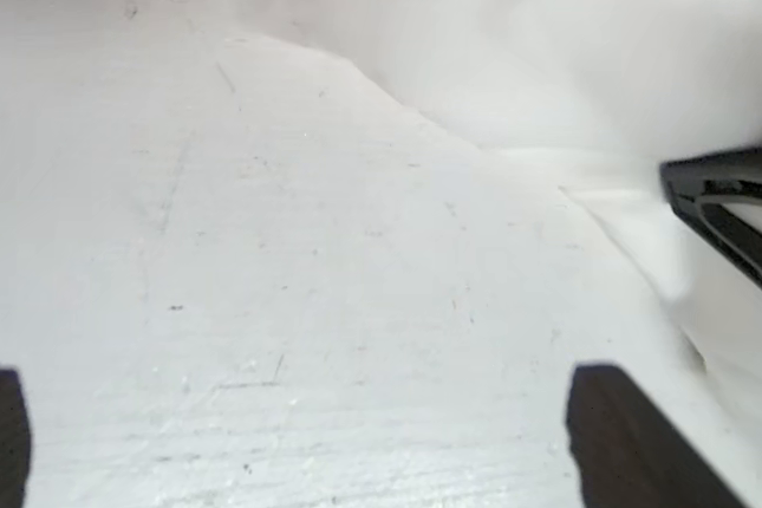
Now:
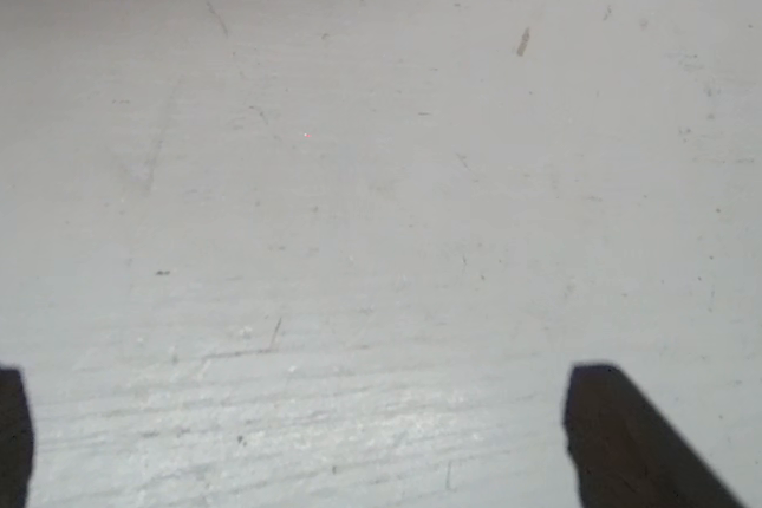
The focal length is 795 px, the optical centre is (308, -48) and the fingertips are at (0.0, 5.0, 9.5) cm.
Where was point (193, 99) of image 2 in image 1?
[204, 150]
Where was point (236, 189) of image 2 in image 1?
[242, 233]
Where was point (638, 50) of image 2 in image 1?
[614, 111]
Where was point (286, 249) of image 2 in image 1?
[288, 289]
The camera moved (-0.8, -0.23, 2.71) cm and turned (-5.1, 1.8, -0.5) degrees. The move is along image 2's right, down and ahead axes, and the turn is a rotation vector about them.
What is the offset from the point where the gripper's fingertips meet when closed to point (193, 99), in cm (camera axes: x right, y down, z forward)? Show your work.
Match in image 1: (204, 150)
Lens distortion: small, but non-square pixels can throw off triangulation
Estimated depth ~ 18.9 cm
Right of the camera ~ -2.7 cm
Down from the camera ~ 3.3 cm
Offset = (right, down, depth) - fingertips = (-2.7, 3.3, 18.9) - (0.0, 5.0, 9.5) = (-2.7, -1.7, 9.4) cm
Between the fingers? no
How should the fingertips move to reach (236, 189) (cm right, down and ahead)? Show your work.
Match in image 1: (242, 233)
Lens distortion: small, but non-square pixels can throw off triangulation
Estimated depth ~ 19.2 cm
Right of the camera ~ -1.8 cm
Down from the camera ~ 5.4 cm
Offset = (right, down, depth) - fingertips = (-1.8, 5.4, 19.2) - (0.0, 5.0, 9.5) = (-1.8, 0.4, 9.7) cm
Between the fingers? no
